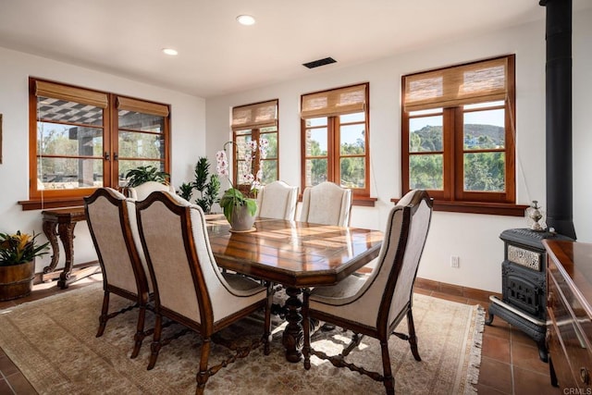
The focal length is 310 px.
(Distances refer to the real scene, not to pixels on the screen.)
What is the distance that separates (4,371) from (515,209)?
404 cm

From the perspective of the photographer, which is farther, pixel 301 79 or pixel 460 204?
pixel 301 79

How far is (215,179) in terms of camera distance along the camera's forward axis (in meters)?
5.12

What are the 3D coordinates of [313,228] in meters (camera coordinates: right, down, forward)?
(0.15, 0.27, 2.75)

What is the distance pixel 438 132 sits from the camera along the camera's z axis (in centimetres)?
340

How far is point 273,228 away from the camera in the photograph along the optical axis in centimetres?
278

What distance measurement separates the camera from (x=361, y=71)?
385 centimetres

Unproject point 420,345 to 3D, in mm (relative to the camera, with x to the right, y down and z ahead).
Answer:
(861, 1024, 2174)

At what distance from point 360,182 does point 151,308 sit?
2.71m

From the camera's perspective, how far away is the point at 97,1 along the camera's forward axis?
2445 millimetres

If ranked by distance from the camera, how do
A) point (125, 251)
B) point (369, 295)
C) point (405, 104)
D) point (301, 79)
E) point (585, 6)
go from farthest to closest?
point (301, 79)
point (405, 104)
point (585, 6)
point (125, 251)
point (369, 295)

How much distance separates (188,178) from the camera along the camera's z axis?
5.36m

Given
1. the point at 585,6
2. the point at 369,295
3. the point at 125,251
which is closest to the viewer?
the point at 369,295

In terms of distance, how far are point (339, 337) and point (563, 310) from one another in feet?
4.52

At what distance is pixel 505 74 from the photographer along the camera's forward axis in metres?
2.94

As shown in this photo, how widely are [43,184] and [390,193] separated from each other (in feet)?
13.5

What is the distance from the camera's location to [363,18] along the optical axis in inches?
108

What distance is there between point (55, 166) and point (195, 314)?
11.1 feet

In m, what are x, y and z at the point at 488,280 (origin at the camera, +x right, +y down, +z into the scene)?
(1.89, 0.82, 3.08)

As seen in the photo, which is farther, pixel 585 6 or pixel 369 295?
pixel 585 6

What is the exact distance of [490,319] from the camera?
247cm

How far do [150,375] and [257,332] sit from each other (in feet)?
2.51

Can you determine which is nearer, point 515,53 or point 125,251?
point 125,251
